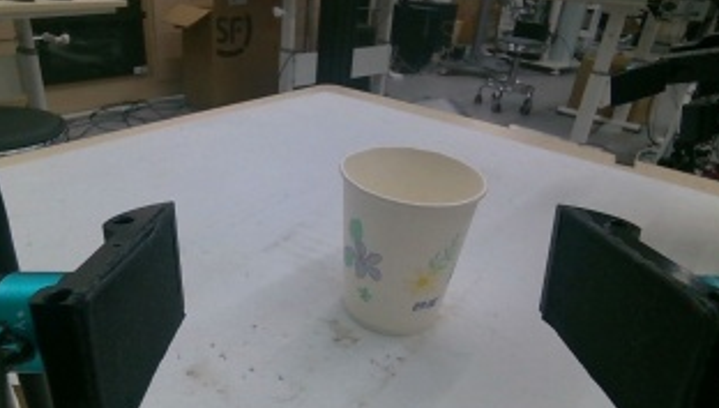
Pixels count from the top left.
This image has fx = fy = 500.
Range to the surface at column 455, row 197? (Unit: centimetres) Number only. 26.7
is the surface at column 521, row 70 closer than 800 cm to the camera Yes.
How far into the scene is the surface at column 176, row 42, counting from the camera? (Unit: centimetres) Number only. 279.7
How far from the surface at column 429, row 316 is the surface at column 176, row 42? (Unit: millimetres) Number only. 2919
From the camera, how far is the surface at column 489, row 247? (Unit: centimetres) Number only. 35.9
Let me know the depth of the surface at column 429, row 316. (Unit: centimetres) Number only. 26.5
